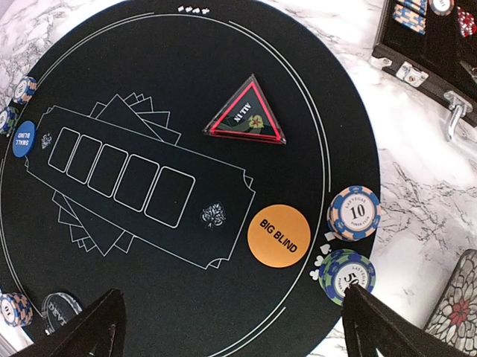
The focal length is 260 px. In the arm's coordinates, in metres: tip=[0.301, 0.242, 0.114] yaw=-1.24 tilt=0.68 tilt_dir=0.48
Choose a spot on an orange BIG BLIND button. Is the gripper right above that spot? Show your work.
Orange BIG BLIND button: pixel (279, 230)
Where the gripper would land: (249, 270)
Offset right in the picture ≈ 0.022 m
Offset up in the picture ≈ 0.031 m
Picture right, in the arm's axes = (cos(yaw), sin(yaw)) = (cos(-1.24), sin(-1.24)) = (0.325, -0.946)
Picture up, in the arm's axes = (-sin(yaw), cos(yaw)) = (0.946, 0.325)
Move = offset right × picture right + offset up × picture up = 0.022 × (0.325, -0.946) + 0.031 × (0.946, 0.325) = (0.036, -0.011) m
New position = tip + move = (0.301, 0.242) + (0.036, -0.011) = (0.337, 0.231) m
Distance to move = √(0.036² + (-0.011)²) = 0.038 m
Lined up (within 0.02 m)? 0.038 ≥ 0.02, so no
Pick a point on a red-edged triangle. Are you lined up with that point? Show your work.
Red-edged triangle: pixel (247, 118)
Where the gripper would land: (249, 270)
Offset right in the picture ≈ 0.001 m
Offset up in the picture ≈ 0.123 m
Picture right, in the arm's axes = (cos(yaw), sin(yaw)) = (cos(-1.24), sin(-1.24)) = (0.325, -0.946)
Picture up, in the arm's axes = (-sin(yaw), cos(yaw)) = (0.946, 0.325)
Move = offset right × picture right + offset up × picture up = 0.001 × (0.325, -0.946) + 0.123 × (0.946, 0.325) = (0.117, 0.039) m
New position = tip + move = (0.301, 0.242) + (0.117, 0.039) = (0.418, 0.281) m
Distance to move = √(0.117² + 0.039²) = 0.123 m
Lined up (within 0.02 m)? 0.123 ≥ 0.02, so no
